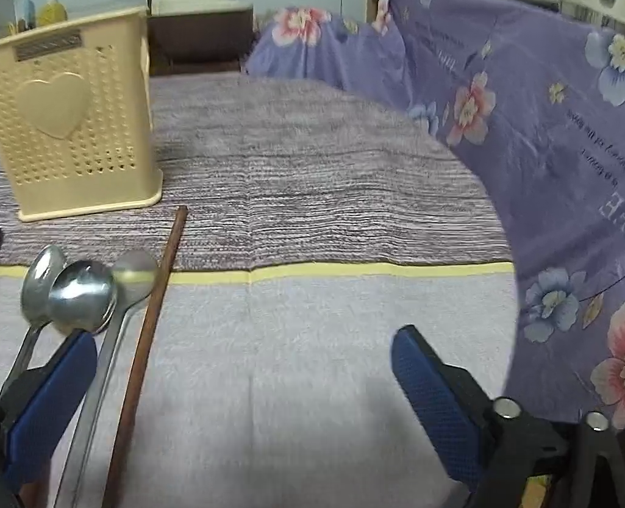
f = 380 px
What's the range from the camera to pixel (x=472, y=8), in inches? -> 25.4 inches
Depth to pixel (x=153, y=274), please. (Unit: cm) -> 21.9 centimetres
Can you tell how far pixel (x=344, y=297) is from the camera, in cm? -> 21.8 centimetres
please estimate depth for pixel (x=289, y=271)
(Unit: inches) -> 9.1 inches
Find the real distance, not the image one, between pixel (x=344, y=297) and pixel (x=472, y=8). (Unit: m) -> 0.783 metres
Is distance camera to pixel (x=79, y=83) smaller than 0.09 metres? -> no
